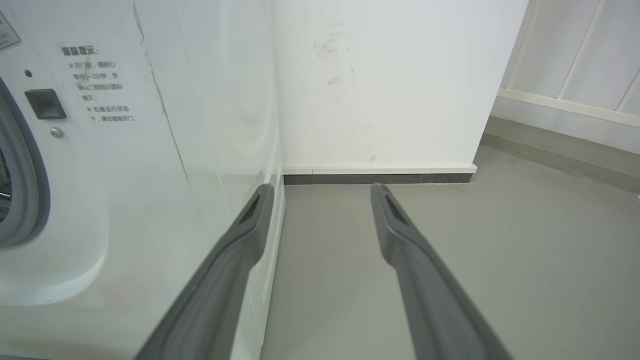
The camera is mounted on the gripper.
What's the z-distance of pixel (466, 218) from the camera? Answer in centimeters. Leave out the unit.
77
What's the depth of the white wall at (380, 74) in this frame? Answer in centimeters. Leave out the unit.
73
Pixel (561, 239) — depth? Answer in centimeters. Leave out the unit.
69
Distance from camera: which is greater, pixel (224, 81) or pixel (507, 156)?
pixel (507, 156)
